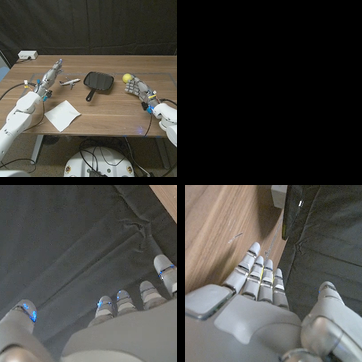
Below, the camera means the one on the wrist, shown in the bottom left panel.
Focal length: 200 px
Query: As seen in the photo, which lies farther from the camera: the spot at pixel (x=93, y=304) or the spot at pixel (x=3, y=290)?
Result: The spot at pixel (x=3, y=290).
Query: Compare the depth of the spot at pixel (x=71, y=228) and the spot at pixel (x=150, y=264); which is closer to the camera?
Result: The spot at pixel (x=150, y=264).
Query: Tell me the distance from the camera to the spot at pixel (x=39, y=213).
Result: 69.2 centimetres.
